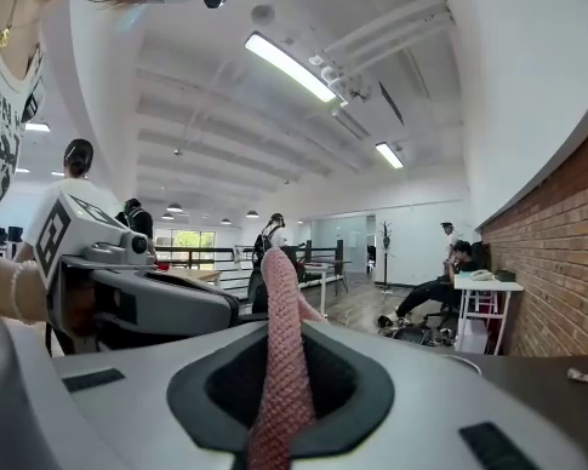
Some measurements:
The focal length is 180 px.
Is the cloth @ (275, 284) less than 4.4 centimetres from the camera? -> No
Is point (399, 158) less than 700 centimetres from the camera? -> Yes
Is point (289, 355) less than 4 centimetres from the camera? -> No
